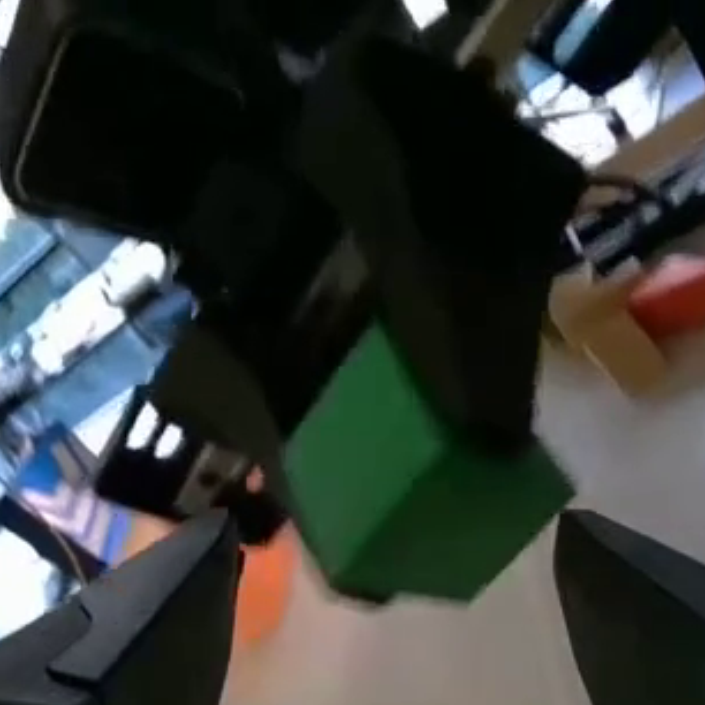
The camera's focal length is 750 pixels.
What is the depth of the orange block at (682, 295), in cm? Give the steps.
True size ≈ 4.4 cm
Edges: (665, 259), (698, 328)
Size in pixels = √((698 - 665)² + (328 - 259)²) = 76 px
Distance = focal length × true size / size in pixels = 750 × 4.4 / 76 = 43.4 cm
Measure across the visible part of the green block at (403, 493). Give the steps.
True size ≈ 4.1 cm
Edges: (304, 419), (502, 566)
Size in pixels = √((502 - 304)² + (566 - 419)²) = 247 px
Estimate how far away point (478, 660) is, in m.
0.376
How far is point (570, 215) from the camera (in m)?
0.154
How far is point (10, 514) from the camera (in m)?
2.787
